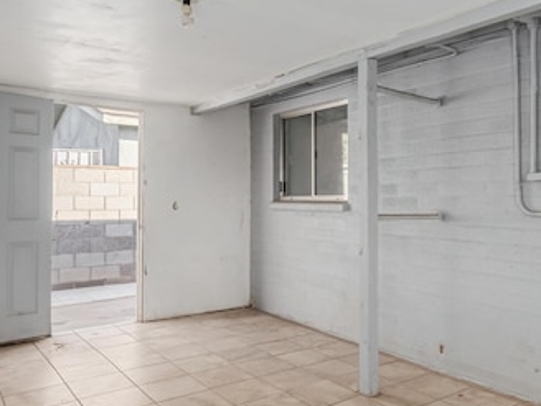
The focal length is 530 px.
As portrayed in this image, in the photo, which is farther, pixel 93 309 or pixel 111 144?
pixel 111 144

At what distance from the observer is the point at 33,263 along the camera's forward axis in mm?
5105

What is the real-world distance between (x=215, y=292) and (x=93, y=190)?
3.31 metres

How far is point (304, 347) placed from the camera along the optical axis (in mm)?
4578

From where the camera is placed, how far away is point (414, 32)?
10.1 feet

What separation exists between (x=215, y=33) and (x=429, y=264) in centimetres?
219

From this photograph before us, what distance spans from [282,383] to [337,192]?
199 centimetres

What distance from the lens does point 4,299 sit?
4.99m

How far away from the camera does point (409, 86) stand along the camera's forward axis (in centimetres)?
399

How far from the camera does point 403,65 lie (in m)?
3.99

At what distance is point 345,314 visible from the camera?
4.79 m

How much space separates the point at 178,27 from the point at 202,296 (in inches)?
136

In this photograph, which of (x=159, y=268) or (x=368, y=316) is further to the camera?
(x=159, y=268)

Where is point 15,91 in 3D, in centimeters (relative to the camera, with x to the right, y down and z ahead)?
(-225, -101, 513)

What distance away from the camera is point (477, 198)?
340 centimetres

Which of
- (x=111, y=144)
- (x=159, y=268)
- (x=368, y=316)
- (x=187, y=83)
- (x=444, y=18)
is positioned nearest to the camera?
(x=444, y=18)

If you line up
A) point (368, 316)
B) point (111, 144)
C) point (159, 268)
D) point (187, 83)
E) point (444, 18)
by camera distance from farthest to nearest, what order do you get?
point (111, 144), point (159, 268), point (187, 83), point (368, 316), point (444, 18)

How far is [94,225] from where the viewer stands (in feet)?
26.9

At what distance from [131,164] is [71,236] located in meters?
2.04

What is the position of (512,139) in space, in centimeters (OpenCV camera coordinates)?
(154, -40, 315)

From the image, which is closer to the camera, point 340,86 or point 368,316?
point 368,316

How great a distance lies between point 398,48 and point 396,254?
166cm

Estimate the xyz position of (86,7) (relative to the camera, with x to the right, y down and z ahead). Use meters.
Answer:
(-0.94, -1.02, 2.92)
